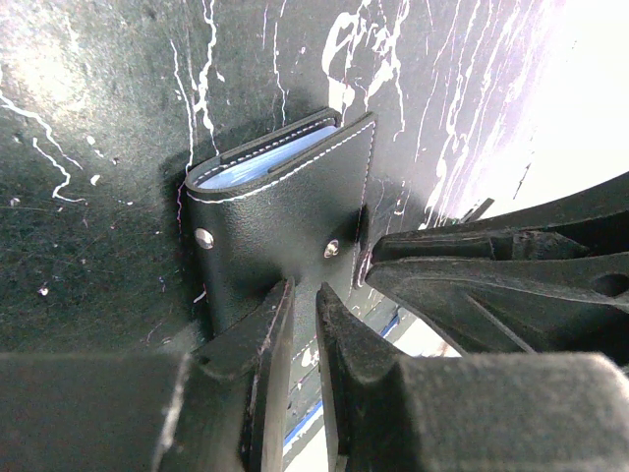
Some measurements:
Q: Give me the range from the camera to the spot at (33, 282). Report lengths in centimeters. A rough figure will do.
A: The spot at (33, 282) sits about 9 cm away.
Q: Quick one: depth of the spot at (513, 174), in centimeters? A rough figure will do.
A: That's 59 cm.
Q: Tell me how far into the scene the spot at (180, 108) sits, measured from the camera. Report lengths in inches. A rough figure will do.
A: 4 in, roughly.
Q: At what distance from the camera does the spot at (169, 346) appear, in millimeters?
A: It's about 135 mm away.
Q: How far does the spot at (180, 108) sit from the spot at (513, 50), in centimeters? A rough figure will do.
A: 30 cm or so.
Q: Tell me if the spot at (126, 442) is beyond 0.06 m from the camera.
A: no
